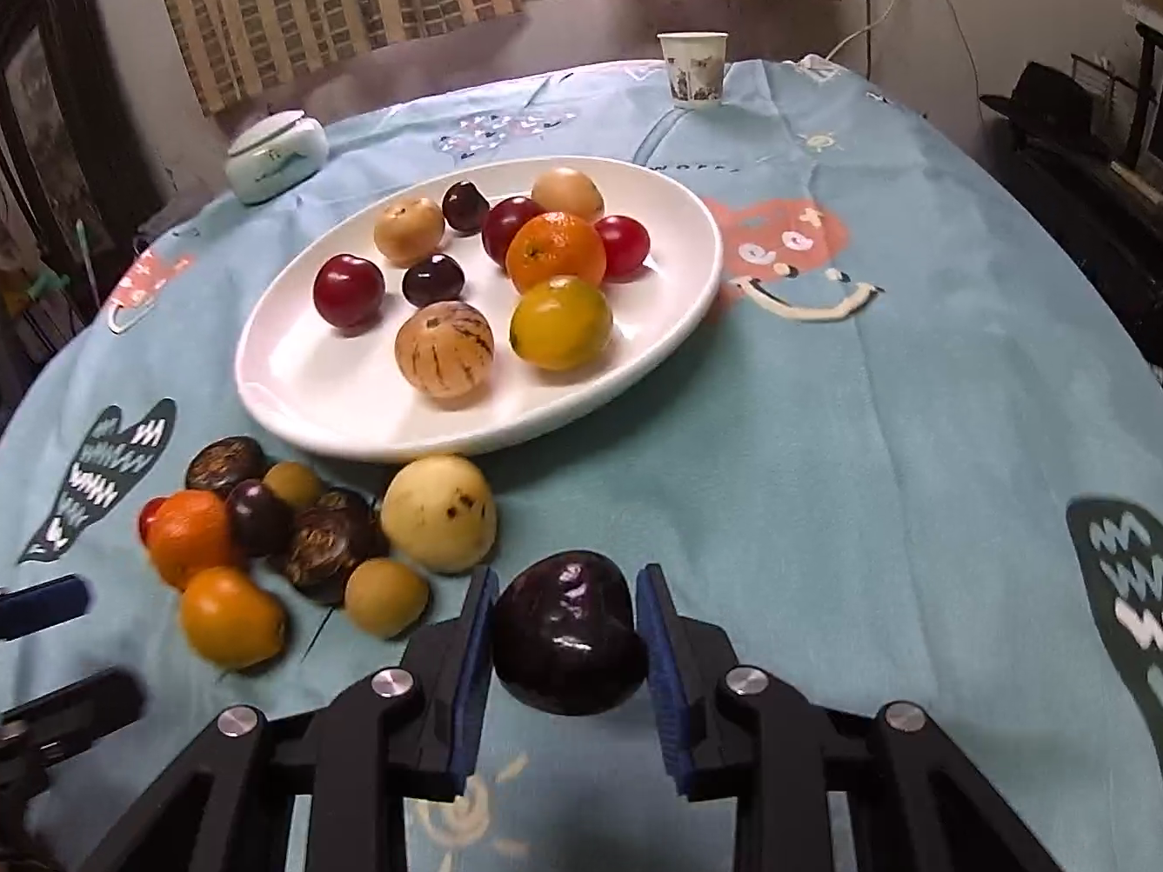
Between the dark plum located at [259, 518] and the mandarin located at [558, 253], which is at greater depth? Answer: the mandarin
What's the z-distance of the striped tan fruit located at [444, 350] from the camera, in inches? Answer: 7.9 inches
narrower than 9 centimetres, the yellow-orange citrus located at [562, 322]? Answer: yep
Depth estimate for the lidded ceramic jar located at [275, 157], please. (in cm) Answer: 48.4 centimetres
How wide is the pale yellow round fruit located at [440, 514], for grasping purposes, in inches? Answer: 1.5 inches
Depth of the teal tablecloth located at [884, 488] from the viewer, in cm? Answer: 16.9 centimetres
